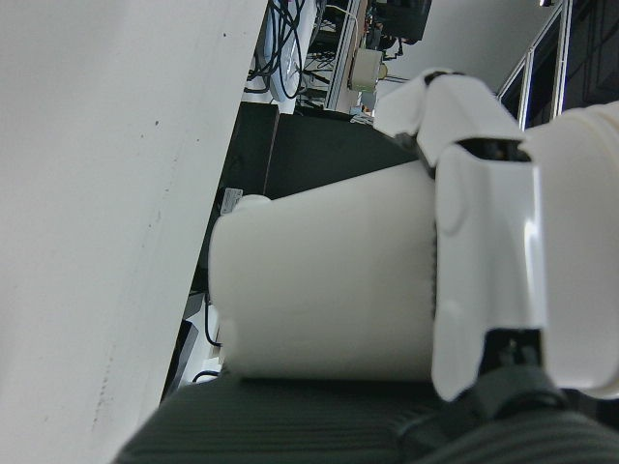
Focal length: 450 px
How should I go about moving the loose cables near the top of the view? Ease them apart gently and avoid tugging, since they may be plugged into something.
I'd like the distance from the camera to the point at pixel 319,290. Roughly 10.7 cm from the viewpoint.
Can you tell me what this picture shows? A close-up wrist-camera view shows white, rounded robot-like parts with dark joints beside a pale flat surface, with cables and equipment in the background.
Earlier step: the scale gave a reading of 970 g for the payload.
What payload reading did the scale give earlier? The scale gave a reading of 970 g.
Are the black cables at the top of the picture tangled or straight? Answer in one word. Tangled
